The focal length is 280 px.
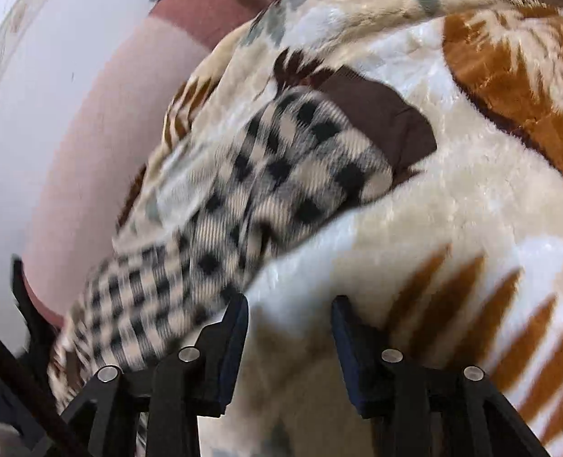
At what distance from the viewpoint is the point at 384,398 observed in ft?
0.199

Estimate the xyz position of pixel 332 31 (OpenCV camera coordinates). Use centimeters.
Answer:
(3.8, -14.9, 17.1)

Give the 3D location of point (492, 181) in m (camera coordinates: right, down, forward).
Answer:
(0.072, -0.016, 0.074)

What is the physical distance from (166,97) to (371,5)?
0.351 meters

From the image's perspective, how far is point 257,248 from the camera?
0.434 feet

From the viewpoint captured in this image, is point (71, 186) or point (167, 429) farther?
point (71, 186)

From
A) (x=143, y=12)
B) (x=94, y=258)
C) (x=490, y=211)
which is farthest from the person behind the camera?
(x=94, y=258)

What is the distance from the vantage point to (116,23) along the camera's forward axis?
476 mm

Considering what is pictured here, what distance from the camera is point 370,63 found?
139mm

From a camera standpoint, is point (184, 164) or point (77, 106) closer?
point (184, 164)

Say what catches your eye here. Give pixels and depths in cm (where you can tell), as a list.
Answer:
- leaf blanket (497, 212): 7.1 cm
- white wall (21, 75)
- brown cuff (384, 116)
- checked shirt (247, 198)

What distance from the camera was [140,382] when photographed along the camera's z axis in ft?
0.214

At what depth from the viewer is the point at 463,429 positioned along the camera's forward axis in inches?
1.73

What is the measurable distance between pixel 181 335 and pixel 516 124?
0.208 meters

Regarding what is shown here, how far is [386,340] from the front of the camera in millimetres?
79

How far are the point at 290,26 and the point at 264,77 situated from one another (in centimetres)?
5.8

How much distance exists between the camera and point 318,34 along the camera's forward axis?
0.180 meters

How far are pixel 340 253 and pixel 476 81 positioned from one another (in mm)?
100
